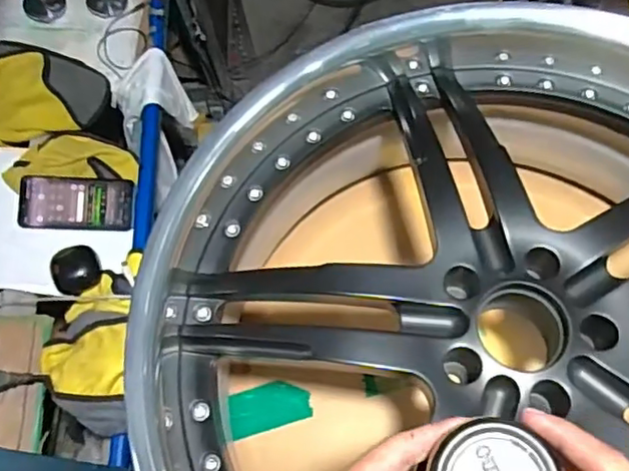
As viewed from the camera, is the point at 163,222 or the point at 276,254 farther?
the point at 276,254

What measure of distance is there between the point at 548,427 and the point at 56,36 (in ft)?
3.444

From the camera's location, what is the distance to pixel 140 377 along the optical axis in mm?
442

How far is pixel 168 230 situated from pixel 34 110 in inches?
27.29

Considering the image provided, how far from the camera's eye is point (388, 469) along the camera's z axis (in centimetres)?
32.2

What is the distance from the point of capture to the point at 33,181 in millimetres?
921

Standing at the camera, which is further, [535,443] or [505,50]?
[505,50]

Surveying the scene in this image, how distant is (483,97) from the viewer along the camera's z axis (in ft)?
2.046

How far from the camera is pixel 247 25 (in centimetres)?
205.6

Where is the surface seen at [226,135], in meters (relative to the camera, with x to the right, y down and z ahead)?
(-0.076, -0.086, 0.526)

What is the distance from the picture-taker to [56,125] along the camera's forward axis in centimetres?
106.7

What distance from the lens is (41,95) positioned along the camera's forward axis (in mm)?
1040

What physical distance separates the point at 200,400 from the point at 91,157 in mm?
561

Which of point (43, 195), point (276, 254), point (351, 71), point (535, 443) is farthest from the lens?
point (43, 195)

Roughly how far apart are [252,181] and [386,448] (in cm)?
31.6

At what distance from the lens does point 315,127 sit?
600 millimetres

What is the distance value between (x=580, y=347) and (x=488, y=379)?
77 millimetres

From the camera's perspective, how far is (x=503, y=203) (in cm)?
51.1

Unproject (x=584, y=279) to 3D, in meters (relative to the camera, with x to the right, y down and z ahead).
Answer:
(0.220, 0.035, 0.492)

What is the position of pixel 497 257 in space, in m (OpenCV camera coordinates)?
(0.151, 0.018, 0.499)

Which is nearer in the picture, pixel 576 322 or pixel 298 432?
pixel 576 322

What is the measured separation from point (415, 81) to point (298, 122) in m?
0.124

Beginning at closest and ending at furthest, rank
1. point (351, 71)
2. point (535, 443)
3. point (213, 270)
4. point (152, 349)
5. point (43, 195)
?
point (535, 443)
point (152, 349)
point (213, 270)
point (351, 71)
point (43, 195)
